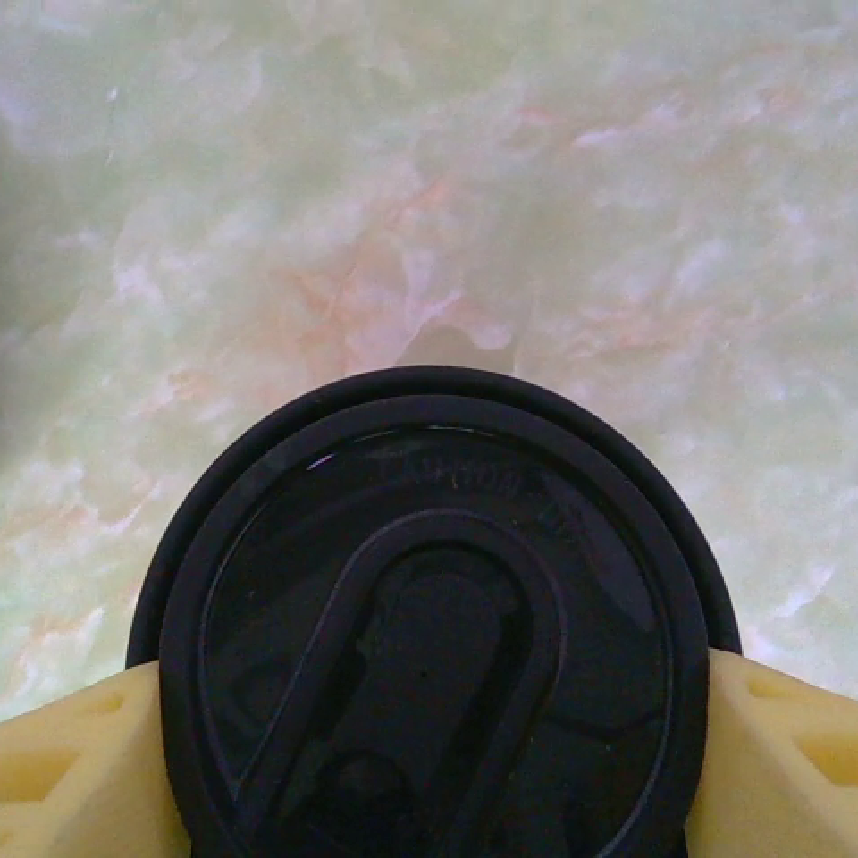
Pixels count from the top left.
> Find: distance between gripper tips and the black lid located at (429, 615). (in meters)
0.016
